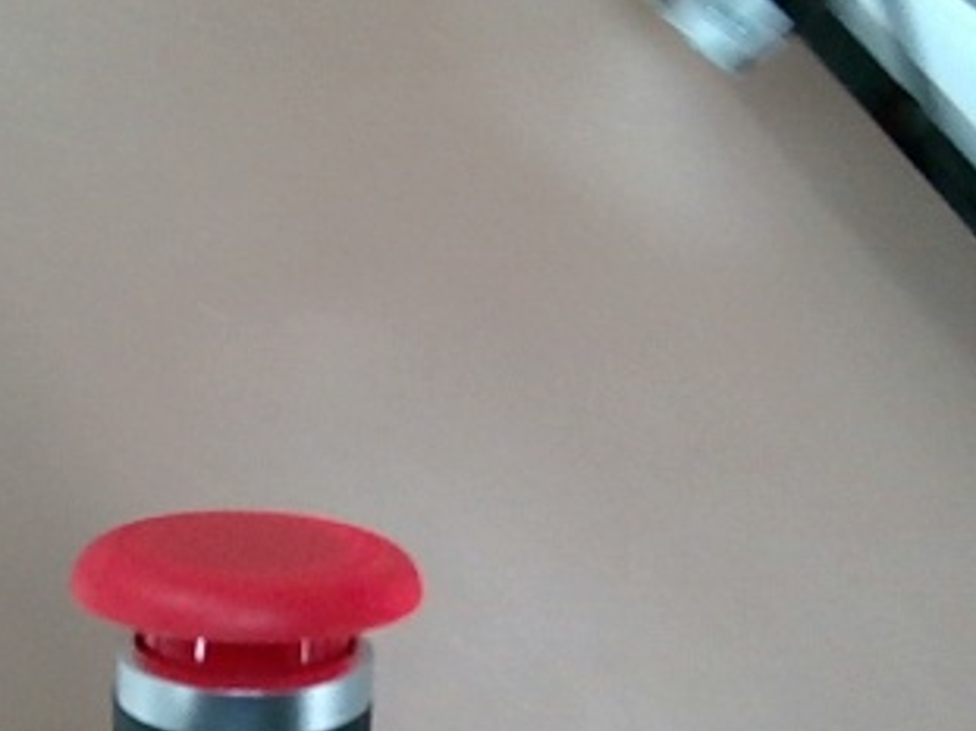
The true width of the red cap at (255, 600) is 4 centimeters.
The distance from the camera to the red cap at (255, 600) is 13 centimeters.
